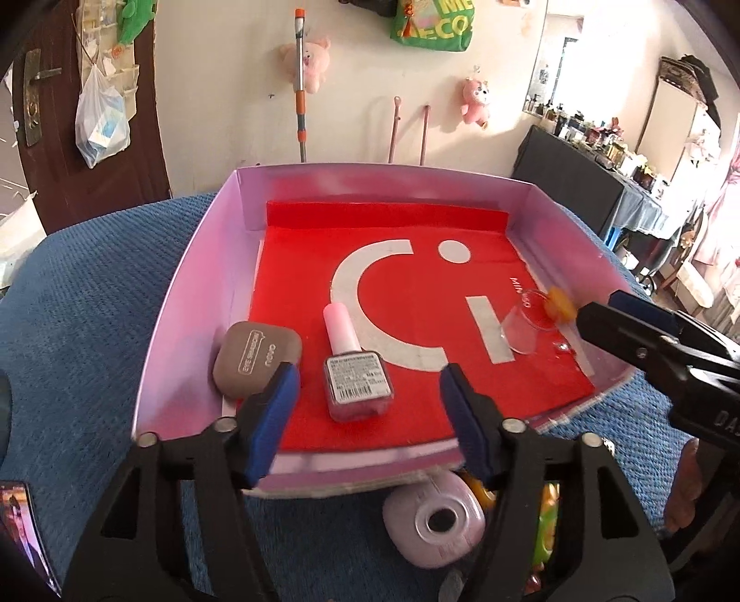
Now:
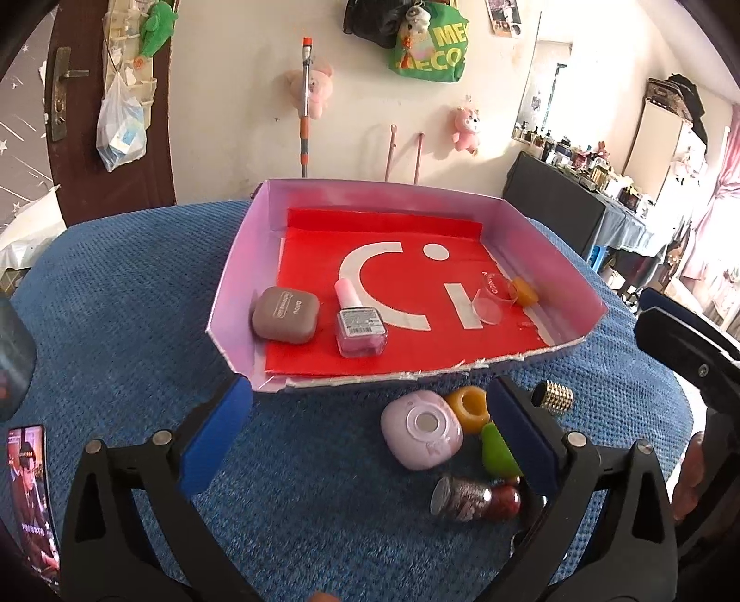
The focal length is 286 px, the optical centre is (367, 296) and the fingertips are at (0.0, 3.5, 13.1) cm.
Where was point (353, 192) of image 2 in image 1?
[351, 178]
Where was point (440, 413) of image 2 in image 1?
[458, 506]
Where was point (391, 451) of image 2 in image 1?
[395, 548]
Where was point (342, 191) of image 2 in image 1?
[333, 177]
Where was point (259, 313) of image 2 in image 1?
[221, 364]
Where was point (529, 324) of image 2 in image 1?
[567, 349]
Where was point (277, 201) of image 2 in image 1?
[253, 194]
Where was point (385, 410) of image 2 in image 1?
[388, 499]
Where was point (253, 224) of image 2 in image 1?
[214, 232]
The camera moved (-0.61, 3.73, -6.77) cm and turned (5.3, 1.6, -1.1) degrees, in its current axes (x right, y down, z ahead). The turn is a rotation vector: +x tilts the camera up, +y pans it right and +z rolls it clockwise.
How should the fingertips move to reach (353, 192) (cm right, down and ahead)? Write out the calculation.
Match in image 1: (351, 178)
Lens distortion: small
Corrected for the turn = (351, 178) rotated by (-5.3, -1.6, 1.1) degrees = (346, 207)
Shift in y = 207 − 192 = 15 px
Pixels from centre = 207 − 296 = -89 px
Depth = (focal length × move down − pixels from centre × move ahead) / shift = (286 × 3.73 − (-89) × (-6.77)) / 15 = (1066.78 − 602.53) / 15 = 464.25 / 15 = 30.9 cm
Right of the camera ≈ -1.6 cm
Down from the camera ≈ -11.7 cm
Offset = (right, down, depth) − fingertips = (-1.6, -11.7, 30.9) − (0.0, 3.5, 13.1) = (-1.6, -15.2, 17.8) cm
Between the fingers? no
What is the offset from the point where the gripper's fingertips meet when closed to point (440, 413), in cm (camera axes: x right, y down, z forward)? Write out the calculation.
Match in image 1: (458, 506)
Lens distortion: too large to triangulate
Estimated depth ≈ 16.2 cm
Right of the camera ≈ 4.5 cm
Down from the camera ≈ 7.3 cm
Offset = (right, down, depth) − fingertips = (4.5, 7.3, 16.2) − (0.0, 3.5, 13.1) = (4.5, 3.8, 3.1) cm
Between the fingers? no
